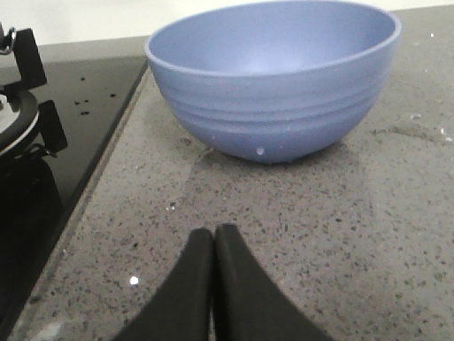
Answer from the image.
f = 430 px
Compared with the jaws, is the blue bowl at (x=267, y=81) on the left or the right?
Answer:
Pretty sure it's right.
Depth reading at the blue bowl? Measure in inches.
Answer:
It's about 7.8 inches away.
